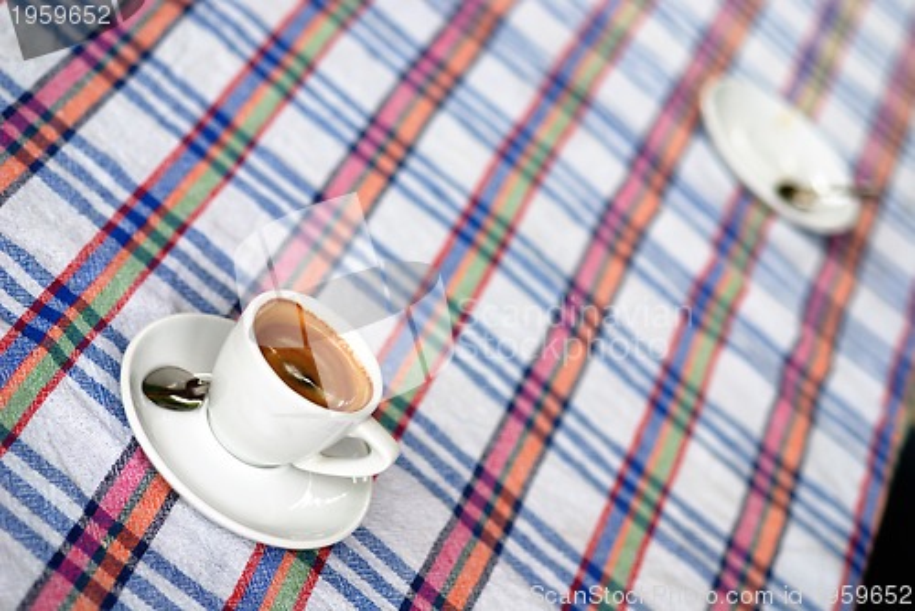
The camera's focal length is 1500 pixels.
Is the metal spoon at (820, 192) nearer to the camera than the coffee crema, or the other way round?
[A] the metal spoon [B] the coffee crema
[B]
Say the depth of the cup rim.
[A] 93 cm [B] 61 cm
[B]
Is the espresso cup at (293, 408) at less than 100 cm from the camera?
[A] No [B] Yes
[B]
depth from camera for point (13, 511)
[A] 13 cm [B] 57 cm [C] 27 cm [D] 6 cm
[B]
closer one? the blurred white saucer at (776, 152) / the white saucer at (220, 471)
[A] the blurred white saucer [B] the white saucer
[B]
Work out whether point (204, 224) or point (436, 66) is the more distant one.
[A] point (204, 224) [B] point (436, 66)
[B]
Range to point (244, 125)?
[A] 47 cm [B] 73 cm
[B]
